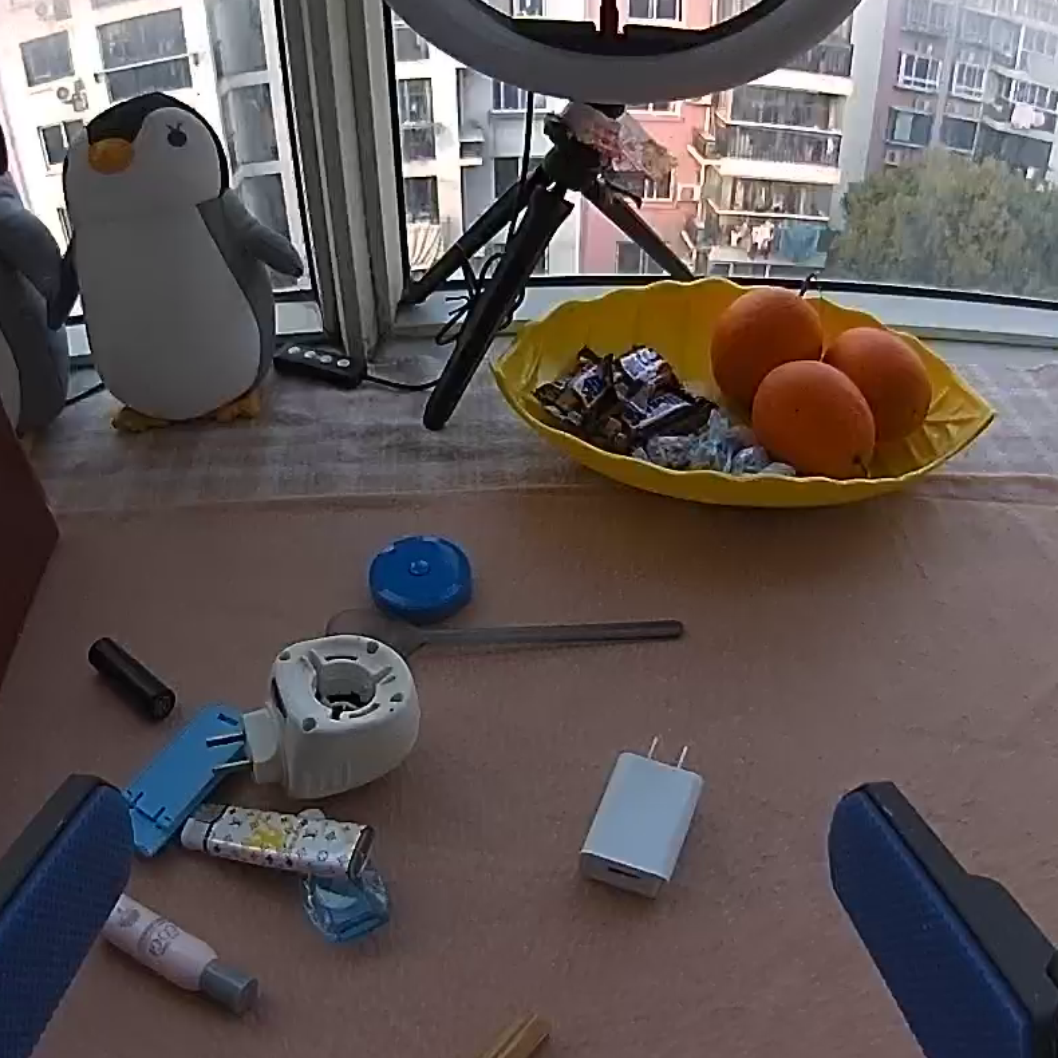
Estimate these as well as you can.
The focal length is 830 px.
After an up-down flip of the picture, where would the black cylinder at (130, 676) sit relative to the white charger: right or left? Left
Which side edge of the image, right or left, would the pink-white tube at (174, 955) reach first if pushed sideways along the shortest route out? Left
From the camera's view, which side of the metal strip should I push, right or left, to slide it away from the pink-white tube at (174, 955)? Left
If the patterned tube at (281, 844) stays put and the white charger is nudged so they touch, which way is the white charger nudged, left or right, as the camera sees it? Left
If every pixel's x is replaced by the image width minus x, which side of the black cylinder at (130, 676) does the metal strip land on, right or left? Left
